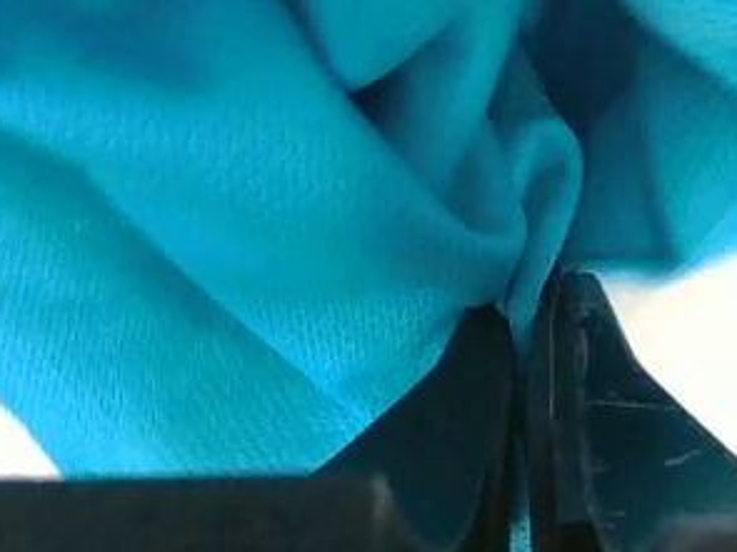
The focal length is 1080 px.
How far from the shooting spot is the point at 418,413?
98 mm

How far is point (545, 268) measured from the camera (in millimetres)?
142

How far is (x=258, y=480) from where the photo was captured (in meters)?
0.04

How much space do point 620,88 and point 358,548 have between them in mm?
116

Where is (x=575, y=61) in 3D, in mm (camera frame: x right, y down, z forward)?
(28, -29, 143)

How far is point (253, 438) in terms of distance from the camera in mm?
149

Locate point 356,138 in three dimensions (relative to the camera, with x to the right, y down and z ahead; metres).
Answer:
(-0.001, -0.017, 0.133)

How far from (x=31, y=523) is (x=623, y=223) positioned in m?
0.12

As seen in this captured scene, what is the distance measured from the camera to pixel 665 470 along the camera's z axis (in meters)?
0.08

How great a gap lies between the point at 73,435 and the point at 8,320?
0.02 metres

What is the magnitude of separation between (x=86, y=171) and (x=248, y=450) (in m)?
0.04

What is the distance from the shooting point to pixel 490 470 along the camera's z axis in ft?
0.28

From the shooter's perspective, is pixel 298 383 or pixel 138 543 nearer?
pixel 138 543

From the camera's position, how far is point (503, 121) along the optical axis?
14.1 centimetres

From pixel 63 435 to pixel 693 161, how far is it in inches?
3.56

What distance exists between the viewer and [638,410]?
96mm

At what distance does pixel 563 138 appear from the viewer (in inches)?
5.50

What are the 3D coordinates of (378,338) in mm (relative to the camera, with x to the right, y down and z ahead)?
(2, 8, 140)

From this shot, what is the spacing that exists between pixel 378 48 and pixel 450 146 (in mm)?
16
